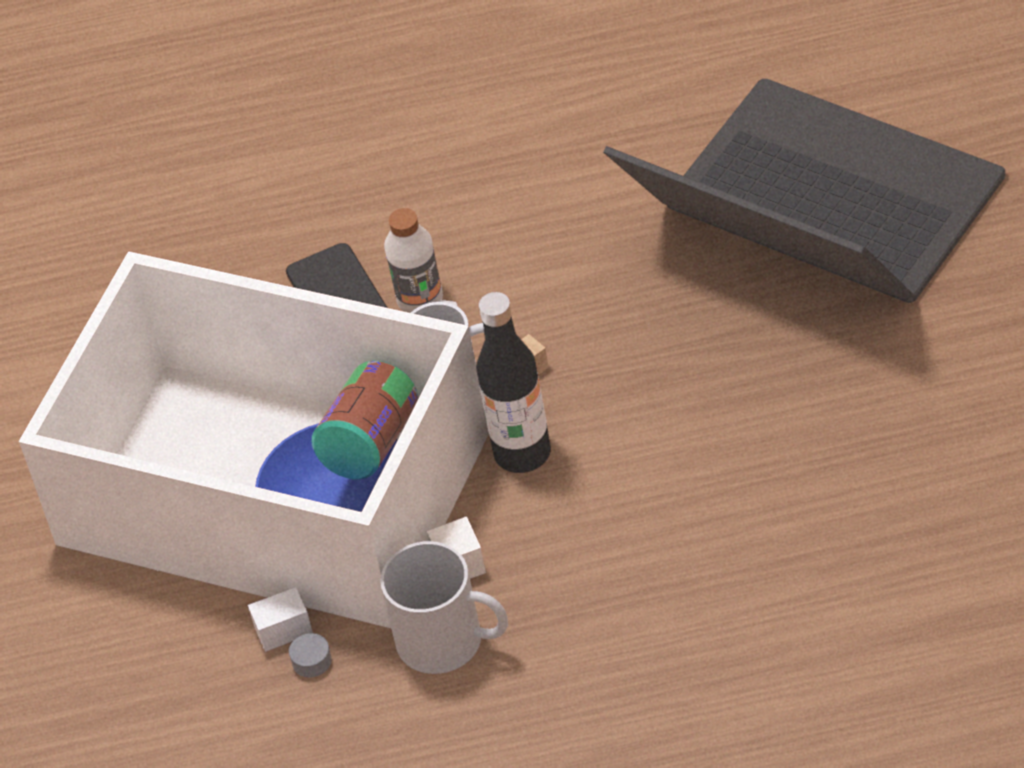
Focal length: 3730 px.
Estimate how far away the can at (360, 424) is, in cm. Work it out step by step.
Physical size ≈ 12.6 cm
Opposite edges: (331, 471), (397, 368)
Size in pixels = √((397 - 331)² + (471 - 368)²) = 122 px
Depth = focal length · physical size / size in pixels = 3730 · 12.6 / 122 = 385.2 cm
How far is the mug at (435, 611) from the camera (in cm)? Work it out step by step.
Physical size ≈ 12.9 cm
Opposite edges: (392, 555), (471, 657)
Size in pixels = √((471 - 392)² + (657 - 555)²) = 129 px
Depth = focal length · physical size / size in pixels = 3730 · 12.9 / 129 = 373.0 cm
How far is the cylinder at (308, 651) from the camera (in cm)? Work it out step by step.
Physical size ≈ 4.3 cm
Opposite edges: (303, 635), (317, 675)
Size in pixels = √((317 - 303)² + (675 - 635)²) = 42 px
Depth = focal length · physical size / size in pixels = 3730 · 4.3 / 42 = 381.9 cm
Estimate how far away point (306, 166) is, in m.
4.133
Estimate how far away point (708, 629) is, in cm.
366.4
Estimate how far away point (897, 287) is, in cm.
384.0
